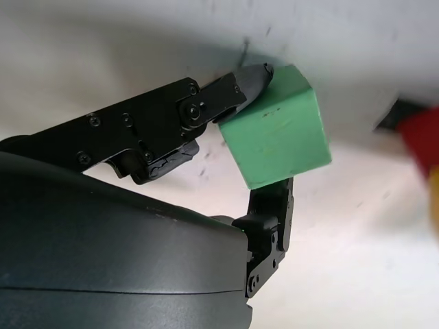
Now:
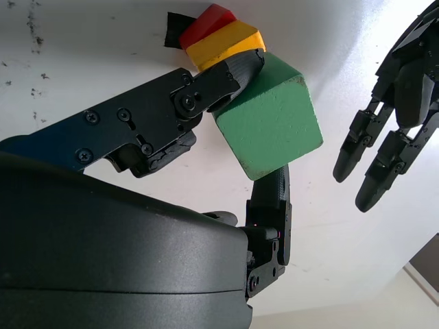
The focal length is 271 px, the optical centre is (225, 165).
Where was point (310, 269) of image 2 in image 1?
out of view
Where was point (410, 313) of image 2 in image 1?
out of view
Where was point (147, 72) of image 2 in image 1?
[337, 153]
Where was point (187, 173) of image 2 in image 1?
[332, 241]
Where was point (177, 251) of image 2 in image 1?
moved
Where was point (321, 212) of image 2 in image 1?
out of view
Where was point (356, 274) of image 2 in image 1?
out of view
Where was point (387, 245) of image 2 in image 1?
out of view
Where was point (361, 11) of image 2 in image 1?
out of view
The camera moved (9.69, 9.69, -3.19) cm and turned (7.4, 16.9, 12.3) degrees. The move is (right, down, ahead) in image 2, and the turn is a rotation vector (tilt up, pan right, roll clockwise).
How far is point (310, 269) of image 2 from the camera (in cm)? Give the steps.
Match in image 1: out of view, so can't triangulate
Depth ≈ 57.0 cm
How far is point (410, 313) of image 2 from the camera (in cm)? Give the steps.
Match in image 1: out of view, so can't triangulate
Depth ≈ 78.2 cm
